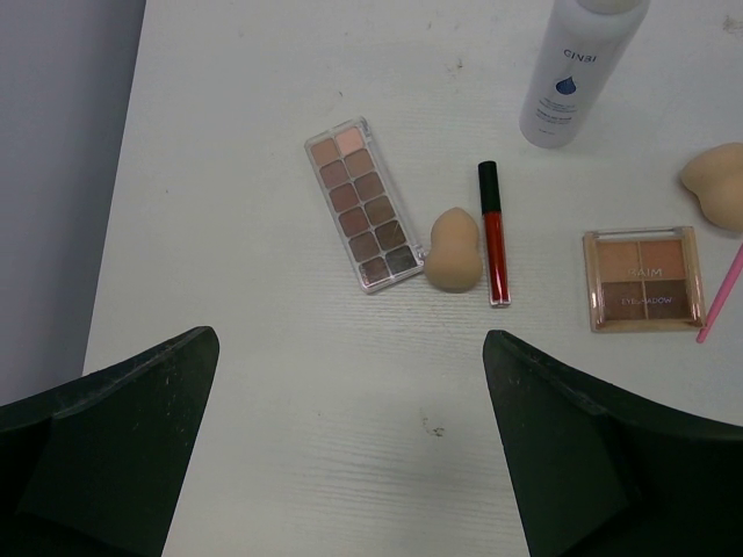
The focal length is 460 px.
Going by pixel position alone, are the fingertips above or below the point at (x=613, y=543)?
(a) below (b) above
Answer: (b) above
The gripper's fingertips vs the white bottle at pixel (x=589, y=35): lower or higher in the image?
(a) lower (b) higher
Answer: (a) lower
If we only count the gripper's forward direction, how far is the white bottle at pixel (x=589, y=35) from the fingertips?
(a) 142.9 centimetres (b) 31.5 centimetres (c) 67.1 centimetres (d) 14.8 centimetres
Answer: (d) 14.8 centimetres
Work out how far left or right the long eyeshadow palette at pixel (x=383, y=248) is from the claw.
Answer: right by 1.7 centimetres
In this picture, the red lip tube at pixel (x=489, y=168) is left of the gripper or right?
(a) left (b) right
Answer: (b) right
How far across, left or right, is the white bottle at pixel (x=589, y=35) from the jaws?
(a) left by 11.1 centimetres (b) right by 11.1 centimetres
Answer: (b) right by 11.1 centimetres
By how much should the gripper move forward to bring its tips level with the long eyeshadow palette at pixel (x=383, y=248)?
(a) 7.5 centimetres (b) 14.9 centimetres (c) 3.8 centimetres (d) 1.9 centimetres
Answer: (b) 14.9 centimetres
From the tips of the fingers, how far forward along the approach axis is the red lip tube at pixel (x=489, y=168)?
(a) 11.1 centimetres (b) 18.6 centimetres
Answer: (b) 18.6 centimetres
